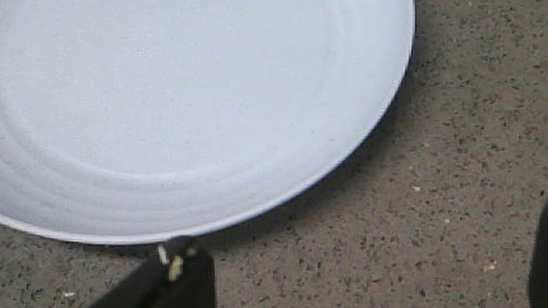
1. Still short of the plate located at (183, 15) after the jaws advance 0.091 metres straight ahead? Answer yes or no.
yes
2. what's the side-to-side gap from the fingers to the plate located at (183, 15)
Roughly 91 millimetres to the left.
